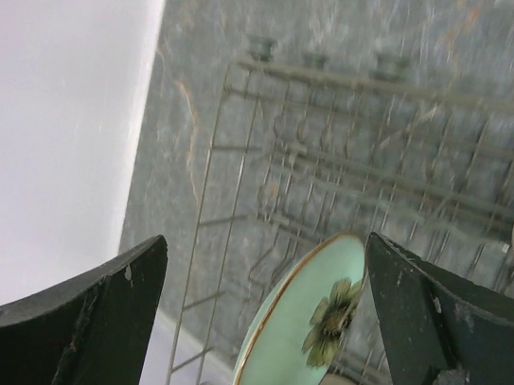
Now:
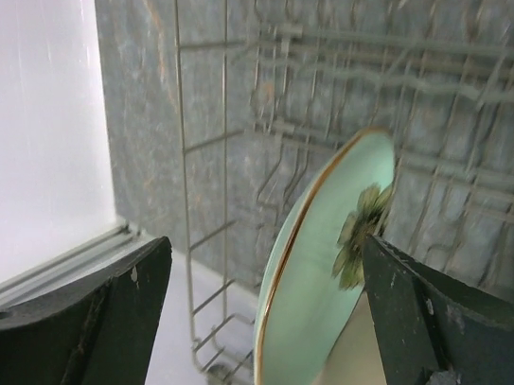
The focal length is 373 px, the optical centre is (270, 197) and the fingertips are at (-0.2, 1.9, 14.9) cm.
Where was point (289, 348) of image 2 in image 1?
out of view
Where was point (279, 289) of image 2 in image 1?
[256, 349]
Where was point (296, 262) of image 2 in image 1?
[272, 332]
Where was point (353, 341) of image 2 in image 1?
out of view
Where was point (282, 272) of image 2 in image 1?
[260, 333]
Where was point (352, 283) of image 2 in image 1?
[318, 363]
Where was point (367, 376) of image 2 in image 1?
out of view
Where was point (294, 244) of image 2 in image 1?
[273, 312]
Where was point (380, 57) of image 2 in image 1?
[362, 180]
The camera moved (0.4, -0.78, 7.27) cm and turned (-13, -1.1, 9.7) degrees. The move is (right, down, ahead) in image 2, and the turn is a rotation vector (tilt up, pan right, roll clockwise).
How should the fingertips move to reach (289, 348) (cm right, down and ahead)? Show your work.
Match in image 1: out of view, so can't triangulate
Depth by eye ≈ 23.3 cm
Right of the camera = (x − centre x) × depth / focal length = (289 − 270) × 23.3 / 373 = 1.2 cm
Down from the camera = (y − centre y) × depth / focal length = (348 − 197) × 23.3 / 373 = 9.4 cm
From the fingertips = (right, down, depth) − fingertips = (1.2, 9.4, 23.3) − (-0.2, 1.9, 14.9) = (1.4, 7.5, 8.4) cm
Between the fingers? no
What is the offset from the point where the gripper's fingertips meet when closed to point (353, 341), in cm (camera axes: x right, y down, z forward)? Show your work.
Match in image 1: out of view, so can't triangulate
Depth by eye ≈ 31.5 cm
Right of the camera ≈ 7.1 cm
Down from the camera ≈ 12.3 cm
From the fingertips = (right, down, depth) − fingertips = (7.1, 12.3, 31.5) − (-0.2, 1.9, 14.9) = (7.3, 10.4, 16.6) cm
Between the fingers? no
